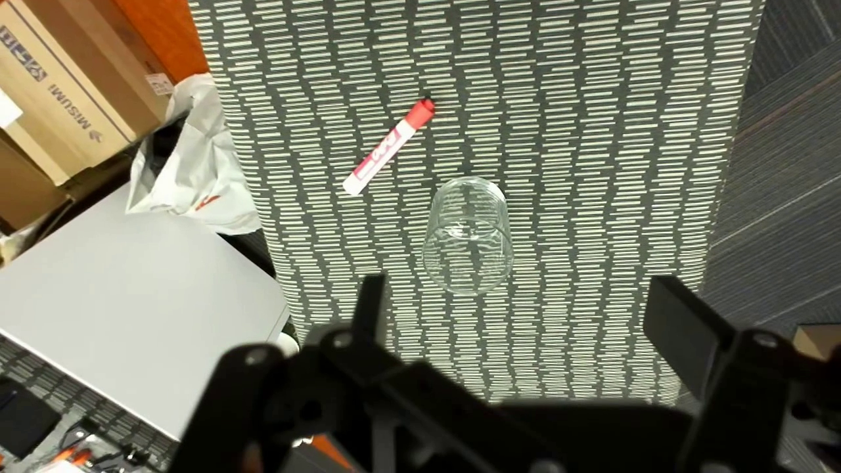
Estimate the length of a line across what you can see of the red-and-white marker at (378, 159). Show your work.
Real size ≈ 11.8 cm
Edges: (348, 192), (432, 102)
Apparent size = sqrt((432 - 348)^2 + (192 - 102)^2) = 123 px
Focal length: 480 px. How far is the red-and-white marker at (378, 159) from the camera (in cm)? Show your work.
Distance = focal length * real size / apparent size = 480 * 11.8 / 123 = 46.0 cm
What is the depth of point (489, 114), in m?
0.446
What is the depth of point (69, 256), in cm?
84.9
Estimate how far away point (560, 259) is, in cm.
52.2
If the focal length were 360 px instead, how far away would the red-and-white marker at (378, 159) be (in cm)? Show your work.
Distance = focal length * real size / apparent size = 360 * 11.8 / 123 = 34.5 cm
